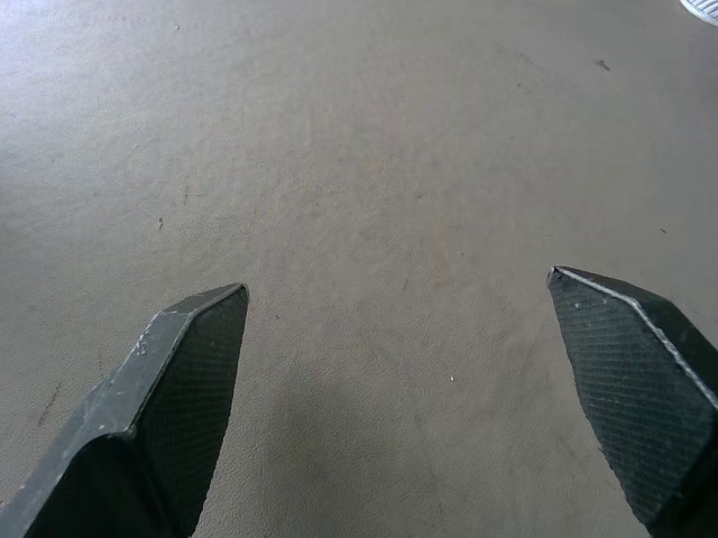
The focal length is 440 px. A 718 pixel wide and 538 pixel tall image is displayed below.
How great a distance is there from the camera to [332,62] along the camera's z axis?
0.628 ft

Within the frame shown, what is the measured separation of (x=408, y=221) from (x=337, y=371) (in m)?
0.059

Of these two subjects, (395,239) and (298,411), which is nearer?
(298,411)

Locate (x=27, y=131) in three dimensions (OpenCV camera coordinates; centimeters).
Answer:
(-11.4, -4.7, 14.9)

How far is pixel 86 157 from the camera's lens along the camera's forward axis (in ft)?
0.477

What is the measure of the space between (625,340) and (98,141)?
0.164 m

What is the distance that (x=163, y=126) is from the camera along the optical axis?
159 mm

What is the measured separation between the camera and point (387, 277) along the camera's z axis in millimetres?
135

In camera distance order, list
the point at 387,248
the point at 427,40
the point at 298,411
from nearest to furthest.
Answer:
the point at 298,411, the point at 387,248, the point at 427,40

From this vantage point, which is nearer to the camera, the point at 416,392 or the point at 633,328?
the point at 633,328

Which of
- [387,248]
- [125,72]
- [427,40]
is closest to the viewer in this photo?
[387,248]

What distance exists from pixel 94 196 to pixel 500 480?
0.461ft

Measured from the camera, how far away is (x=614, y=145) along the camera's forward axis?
0.183 meters

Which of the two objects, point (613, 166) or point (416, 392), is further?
point (613, 166)

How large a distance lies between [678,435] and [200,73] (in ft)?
0.623

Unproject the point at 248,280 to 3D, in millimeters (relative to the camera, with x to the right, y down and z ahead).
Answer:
(-33, 3, 128)

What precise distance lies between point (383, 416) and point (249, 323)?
43 millimetres

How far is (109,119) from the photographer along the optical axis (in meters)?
0.157

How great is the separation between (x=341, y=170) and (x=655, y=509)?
0.418 ft

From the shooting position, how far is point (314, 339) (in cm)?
12.0

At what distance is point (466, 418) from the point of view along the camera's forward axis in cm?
11.3

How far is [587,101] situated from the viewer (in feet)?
0.650

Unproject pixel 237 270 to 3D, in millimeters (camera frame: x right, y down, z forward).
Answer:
(-36, 0, 129)
